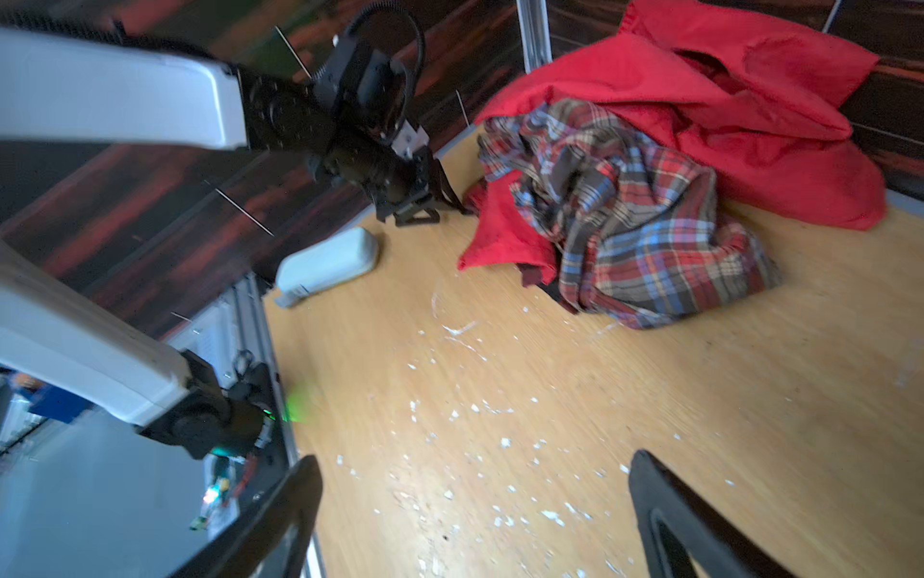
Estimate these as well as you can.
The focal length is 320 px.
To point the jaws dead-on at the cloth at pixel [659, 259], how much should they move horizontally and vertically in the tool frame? 183 mm right, then 30 mm down.
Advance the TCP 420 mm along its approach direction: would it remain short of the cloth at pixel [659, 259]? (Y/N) N.
